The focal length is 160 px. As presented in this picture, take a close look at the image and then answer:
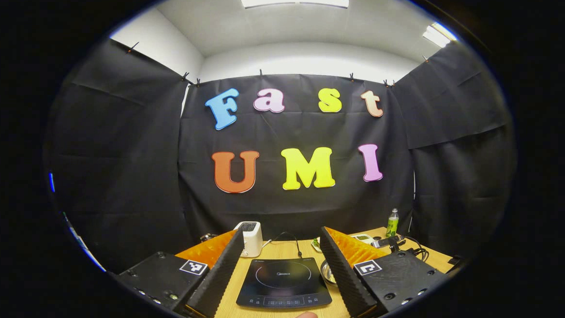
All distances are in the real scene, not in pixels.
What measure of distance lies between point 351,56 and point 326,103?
1088 mm

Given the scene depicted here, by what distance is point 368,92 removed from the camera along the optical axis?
1.036m

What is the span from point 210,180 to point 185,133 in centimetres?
43.6

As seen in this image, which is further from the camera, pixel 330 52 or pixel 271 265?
pixel 330 52

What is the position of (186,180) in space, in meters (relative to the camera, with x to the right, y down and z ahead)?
(-0.621, 0.151, 0.859)

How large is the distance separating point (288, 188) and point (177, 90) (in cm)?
121.1

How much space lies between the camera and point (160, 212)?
623 mm

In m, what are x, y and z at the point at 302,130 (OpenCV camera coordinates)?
(0.133, -0.217, 1.011)

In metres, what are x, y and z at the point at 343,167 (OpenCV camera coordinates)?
(0.394, 0.058, 0.939)

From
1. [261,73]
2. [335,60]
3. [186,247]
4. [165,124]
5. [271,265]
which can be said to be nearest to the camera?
[271,265]

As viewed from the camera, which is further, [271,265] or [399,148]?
[399,148]

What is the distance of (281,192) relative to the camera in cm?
90.1

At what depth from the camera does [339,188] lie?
2.976 ft

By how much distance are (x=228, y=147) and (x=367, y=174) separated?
93.0 cm

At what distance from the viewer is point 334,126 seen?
1.010m

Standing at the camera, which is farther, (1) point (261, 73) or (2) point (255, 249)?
(1) point (261, 73)

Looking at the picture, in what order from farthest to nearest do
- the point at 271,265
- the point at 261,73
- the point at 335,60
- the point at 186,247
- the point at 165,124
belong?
the point at 335,60 > the point at 261,73 > the point at 165,124 > the point at 186,247 > the point at 271,265

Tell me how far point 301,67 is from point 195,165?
138.5cm

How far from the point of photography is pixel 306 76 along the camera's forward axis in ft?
3.600

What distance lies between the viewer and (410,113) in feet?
2.811

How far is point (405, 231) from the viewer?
766 mm

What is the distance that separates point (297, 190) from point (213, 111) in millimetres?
849

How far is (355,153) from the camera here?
0.953 metres
